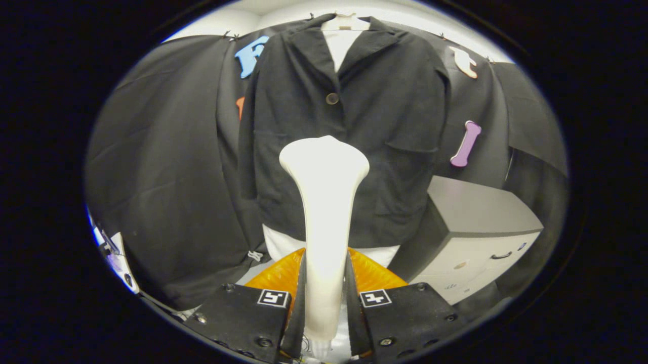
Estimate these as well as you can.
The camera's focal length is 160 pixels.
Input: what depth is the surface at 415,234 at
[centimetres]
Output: I'd say 31.4 centimetres.
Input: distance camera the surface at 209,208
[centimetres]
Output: I'd estimate 82.6 centimetres.
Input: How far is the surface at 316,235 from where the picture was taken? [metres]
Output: Maybe 0.120 metres.
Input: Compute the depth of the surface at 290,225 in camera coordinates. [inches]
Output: Approximately 13.2 inches.
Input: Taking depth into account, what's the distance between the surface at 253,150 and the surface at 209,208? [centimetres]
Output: Best guess: 83.8 centimetres.
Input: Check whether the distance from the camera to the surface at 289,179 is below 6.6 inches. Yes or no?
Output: no
